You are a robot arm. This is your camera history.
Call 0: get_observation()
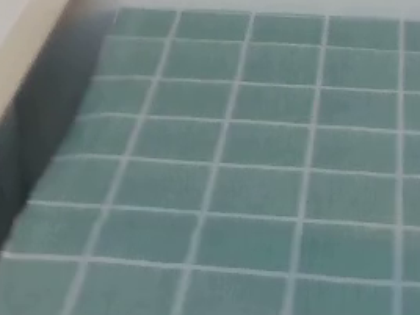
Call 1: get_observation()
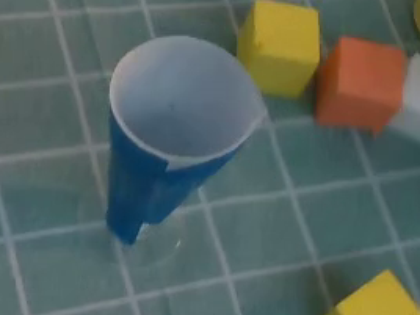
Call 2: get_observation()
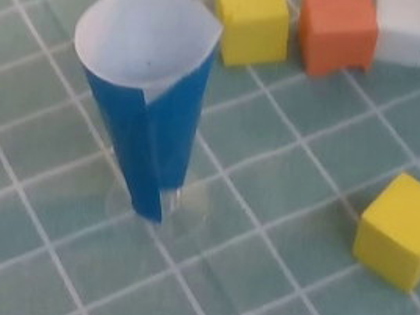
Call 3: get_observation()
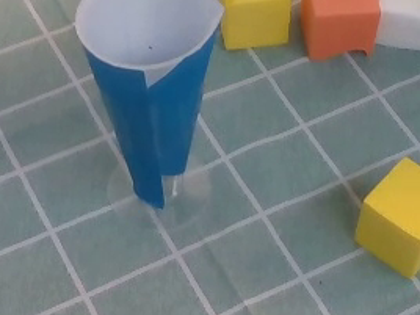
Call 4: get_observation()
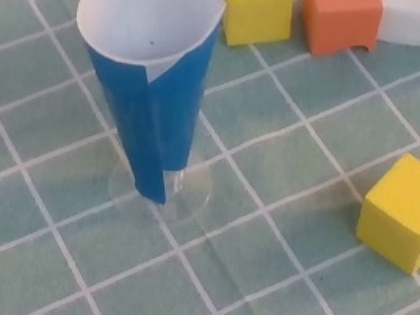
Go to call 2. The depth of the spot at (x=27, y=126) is 0.523 m.
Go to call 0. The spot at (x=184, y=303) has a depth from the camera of 0.423 m.
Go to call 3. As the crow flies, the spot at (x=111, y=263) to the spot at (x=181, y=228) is 0.039 m.
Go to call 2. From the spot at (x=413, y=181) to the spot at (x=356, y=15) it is 0.110 m.
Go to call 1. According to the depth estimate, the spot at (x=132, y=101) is 0.364 m from the camera.
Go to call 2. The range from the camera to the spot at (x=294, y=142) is 0.515 m.
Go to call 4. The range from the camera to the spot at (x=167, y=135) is 0.424 m.
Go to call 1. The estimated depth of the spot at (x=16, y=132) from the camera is 0.477 m.
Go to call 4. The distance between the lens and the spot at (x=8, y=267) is 0.466 m.
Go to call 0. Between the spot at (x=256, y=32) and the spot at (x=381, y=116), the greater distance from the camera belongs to the spot at (x=256, y=32).
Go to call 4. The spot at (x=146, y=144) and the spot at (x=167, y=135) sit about 0.013 m from each other.
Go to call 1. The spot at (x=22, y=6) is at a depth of 0.513 m.
